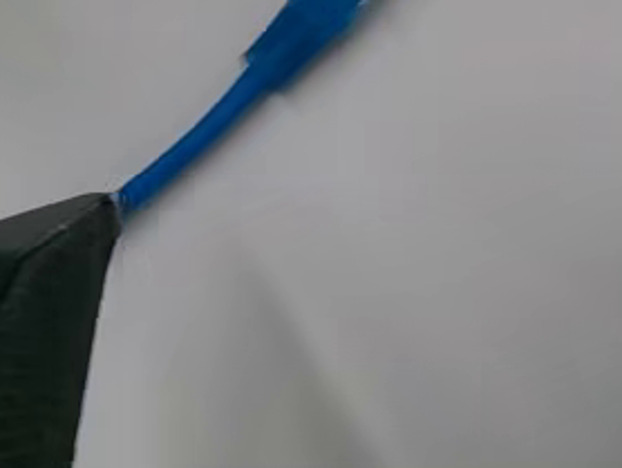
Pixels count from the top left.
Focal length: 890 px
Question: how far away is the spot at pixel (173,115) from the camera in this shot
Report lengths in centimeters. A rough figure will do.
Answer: 17

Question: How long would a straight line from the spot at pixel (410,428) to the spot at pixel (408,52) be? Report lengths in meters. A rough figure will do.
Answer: 0.07

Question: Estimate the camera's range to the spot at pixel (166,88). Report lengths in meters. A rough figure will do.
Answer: 0.17

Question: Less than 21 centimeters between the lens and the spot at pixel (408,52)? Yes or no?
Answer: yes

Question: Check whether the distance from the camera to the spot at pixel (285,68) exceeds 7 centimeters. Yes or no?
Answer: yes

